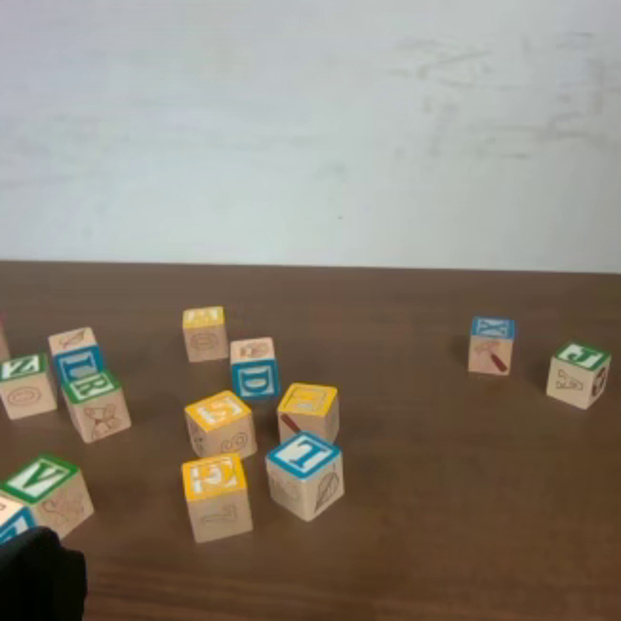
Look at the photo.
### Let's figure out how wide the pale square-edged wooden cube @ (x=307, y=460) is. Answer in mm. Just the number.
46

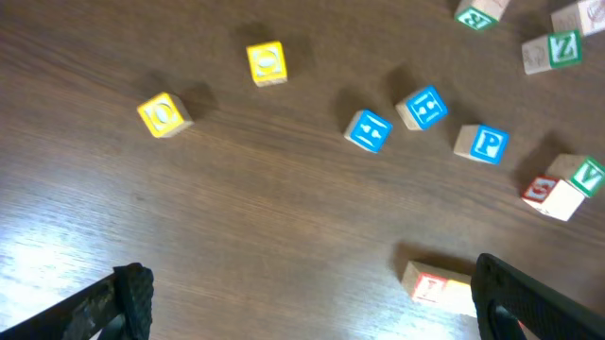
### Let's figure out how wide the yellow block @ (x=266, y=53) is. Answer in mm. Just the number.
31

